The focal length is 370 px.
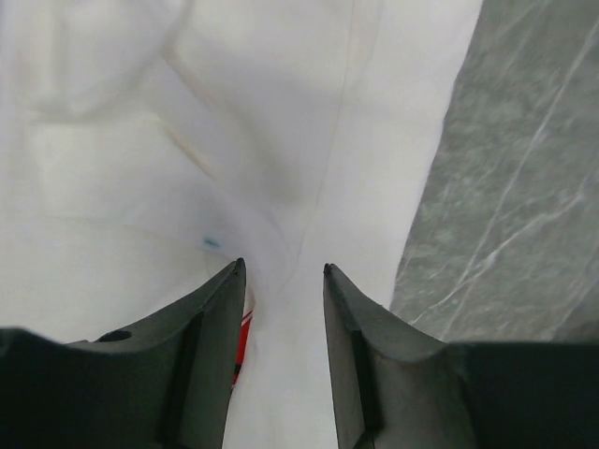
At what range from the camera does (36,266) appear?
6.84 inches

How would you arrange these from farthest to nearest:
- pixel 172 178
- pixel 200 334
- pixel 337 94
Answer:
pixel 337 94
pixel 172 178
pixel 200 334

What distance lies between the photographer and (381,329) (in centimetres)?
8.2

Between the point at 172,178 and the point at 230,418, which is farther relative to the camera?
the point at 230,418

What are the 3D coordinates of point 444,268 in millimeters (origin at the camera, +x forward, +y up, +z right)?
(319, -37, 128)

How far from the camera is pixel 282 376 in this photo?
0.884ft

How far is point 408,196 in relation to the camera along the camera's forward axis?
272 millimetres

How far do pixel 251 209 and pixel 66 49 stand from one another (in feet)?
0.376

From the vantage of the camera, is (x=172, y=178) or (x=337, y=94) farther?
(x=337, y=94)

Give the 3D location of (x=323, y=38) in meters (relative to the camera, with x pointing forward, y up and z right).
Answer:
(0.204, 0.105, 0.014)

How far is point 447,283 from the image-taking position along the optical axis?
32.9 cm

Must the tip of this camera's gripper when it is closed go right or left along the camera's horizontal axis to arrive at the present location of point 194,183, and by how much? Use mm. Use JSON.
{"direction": "left", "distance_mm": 50}

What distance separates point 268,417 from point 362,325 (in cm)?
23.0

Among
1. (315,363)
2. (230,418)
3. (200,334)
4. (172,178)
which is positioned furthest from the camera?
(315,363)

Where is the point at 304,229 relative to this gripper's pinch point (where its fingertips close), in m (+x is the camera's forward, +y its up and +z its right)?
(0.089, 0.016, 0.010)

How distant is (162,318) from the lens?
0.286 ft

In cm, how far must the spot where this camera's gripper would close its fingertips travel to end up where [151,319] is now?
6.9

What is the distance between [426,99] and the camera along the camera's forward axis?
25.1 cm

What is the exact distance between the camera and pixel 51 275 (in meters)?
0.178

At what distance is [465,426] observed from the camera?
3.2 centimetres

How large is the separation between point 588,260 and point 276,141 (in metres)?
0.453

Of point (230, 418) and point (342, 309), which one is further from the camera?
point (230, 418)

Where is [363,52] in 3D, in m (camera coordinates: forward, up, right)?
(0.218, 0.104, 0.039)

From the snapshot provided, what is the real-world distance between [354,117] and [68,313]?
0.195m

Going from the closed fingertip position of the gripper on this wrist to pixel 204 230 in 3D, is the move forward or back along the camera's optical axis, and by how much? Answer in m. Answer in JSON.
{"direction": "forward", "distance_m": 0.058}

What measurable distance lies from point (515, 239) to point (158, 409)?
38.0 cm

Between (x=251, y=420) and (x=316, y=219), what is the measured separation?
15.8cm
